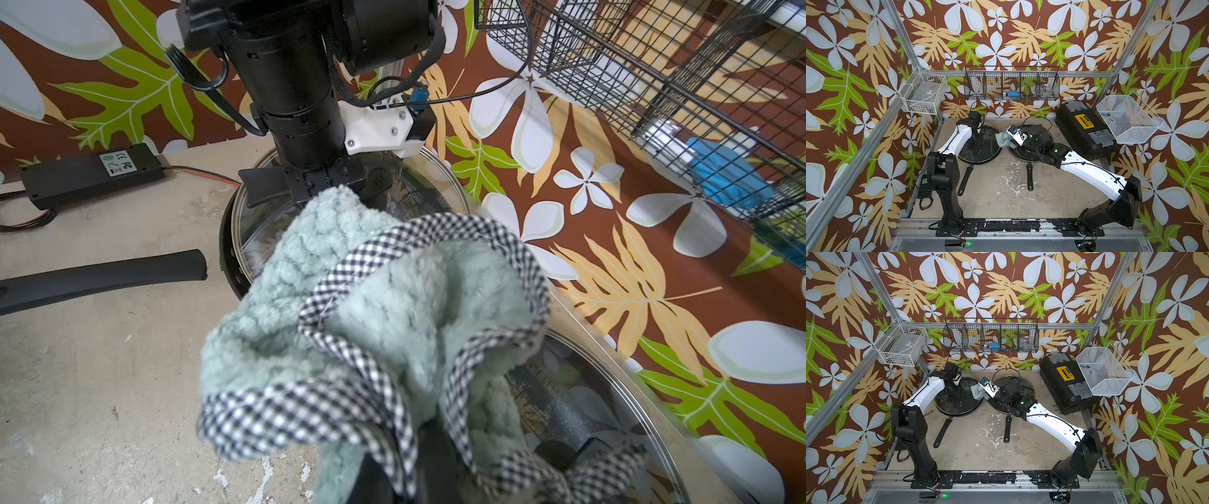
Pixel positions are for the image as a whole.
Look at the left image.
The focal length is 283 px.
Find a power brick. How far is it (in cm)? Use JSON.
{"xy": [91, 174], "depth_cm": 39.2}
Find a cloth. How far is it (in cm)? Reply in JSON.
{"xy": [382, 313], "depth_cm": 7.8}
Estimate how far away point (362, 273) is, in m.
0.08
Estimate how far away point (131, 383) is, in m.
0.30
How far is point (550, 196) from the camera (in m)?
0.50
